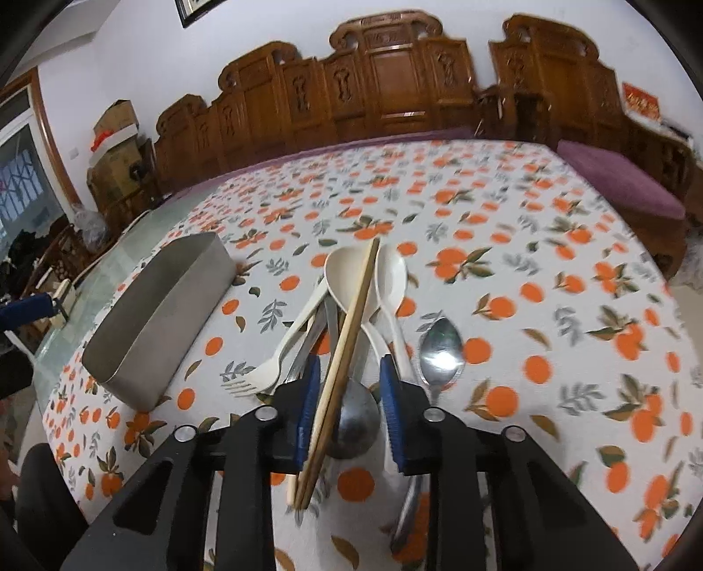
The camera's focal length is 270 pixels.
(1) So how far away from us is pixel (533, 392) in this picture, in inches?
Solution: 5.2 inches
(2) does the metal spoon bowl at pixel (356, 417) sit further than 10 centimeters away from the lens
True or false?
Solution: true
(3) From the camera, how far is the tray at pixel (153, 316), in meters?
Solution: 0.190 meters
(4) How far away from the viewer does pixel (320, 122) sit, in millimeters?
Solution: 1106 millimeters
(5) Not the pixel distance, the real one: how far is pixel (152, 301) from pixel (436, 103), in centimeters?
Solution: 122.3 centimeters
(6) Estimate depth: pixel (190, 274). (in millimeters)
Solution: 230 millimeters
